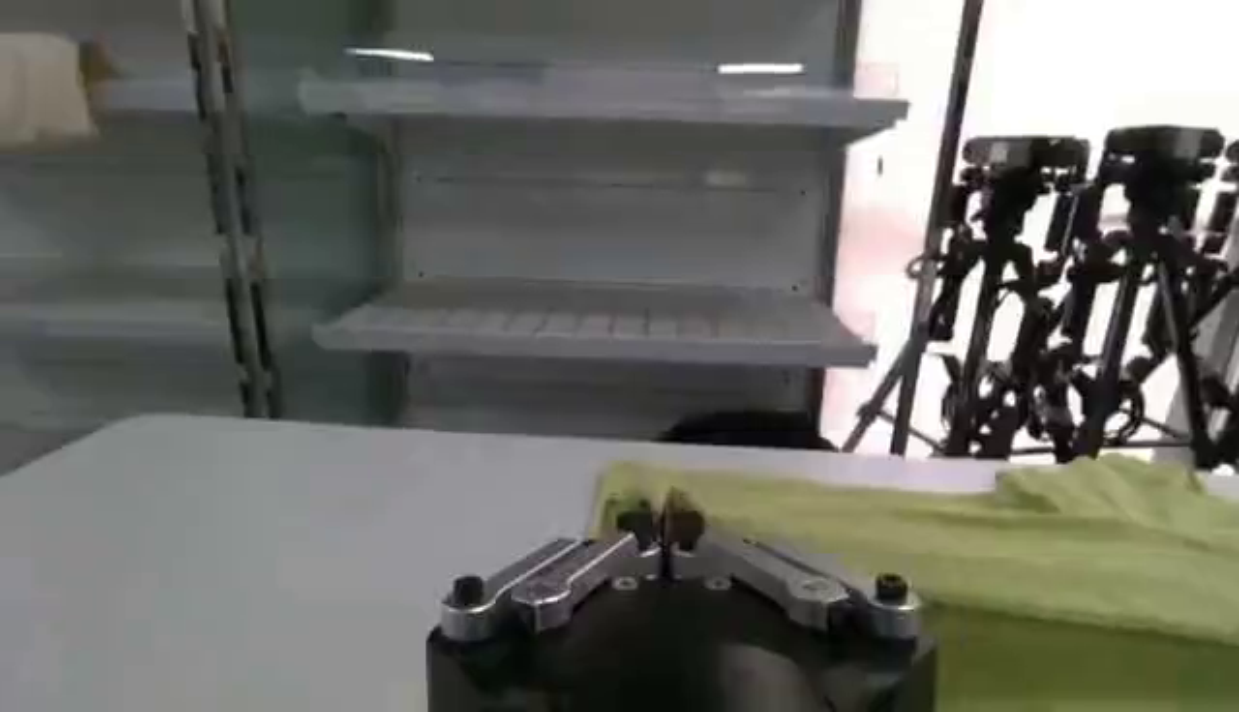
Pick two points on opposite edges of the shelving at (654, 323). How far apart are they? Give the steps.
Actual span ≈ 87.0 cm
Edges: (350, 312), (849, 331)
Span in pixels = √((849 − 350)² + (331 − 312)²) = 499 px
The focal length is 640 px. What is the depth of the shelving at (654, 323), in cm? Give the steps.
Depth = focal length × actual span ÷ span in pixels = 640 × 87.0 ÷ 499 = 111.6 cm
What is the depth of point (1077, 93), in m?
1.41
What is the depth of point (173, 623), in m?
0.30
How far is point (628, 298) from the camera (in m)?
1.25
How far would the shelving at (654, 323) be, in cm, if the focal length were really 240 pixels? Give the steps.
Depth = focal length × actual span ÷ span in pixels = 240 × 87.0 ÷ 499 = 41.8 cm
